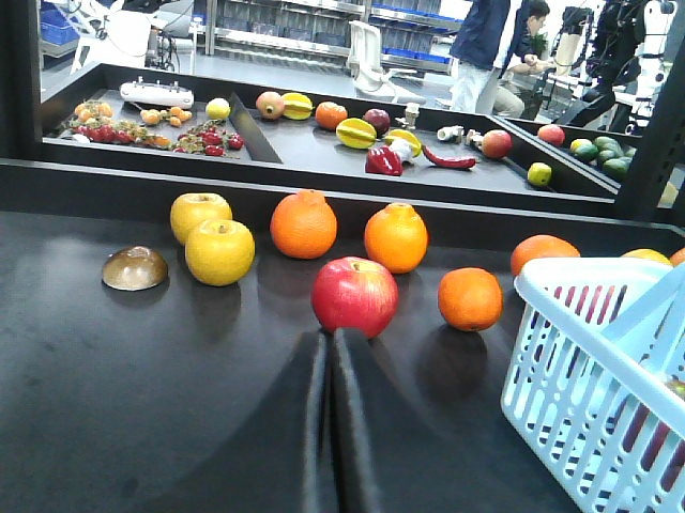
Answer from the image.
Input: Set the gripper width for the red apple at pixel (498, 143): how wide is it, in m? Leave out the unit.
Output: 0.078
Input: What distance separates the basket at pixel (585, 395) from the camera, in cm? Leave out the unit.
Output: 40.9
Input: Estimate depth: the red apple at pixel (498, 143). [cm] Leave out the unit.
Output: 144.2
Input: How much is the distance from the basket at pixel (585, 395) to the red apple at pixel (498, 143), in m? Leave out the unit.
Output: 1.130
